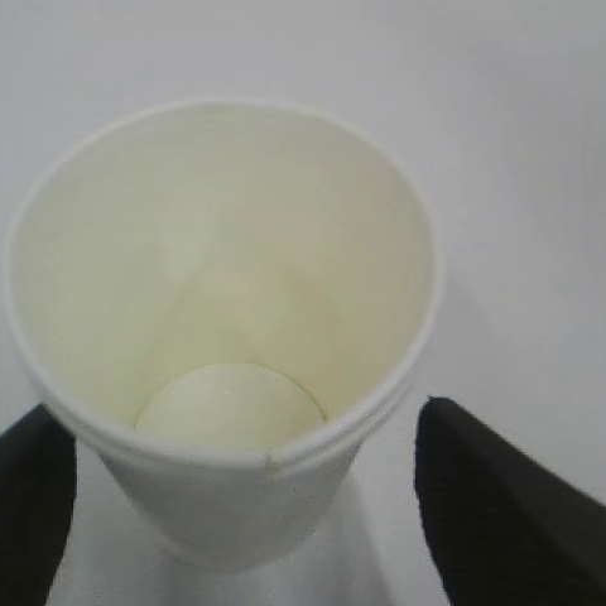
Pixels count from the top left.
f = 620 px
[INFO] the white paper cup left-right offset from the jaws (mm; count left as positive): 6
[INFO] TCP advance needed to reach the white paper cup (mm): 55
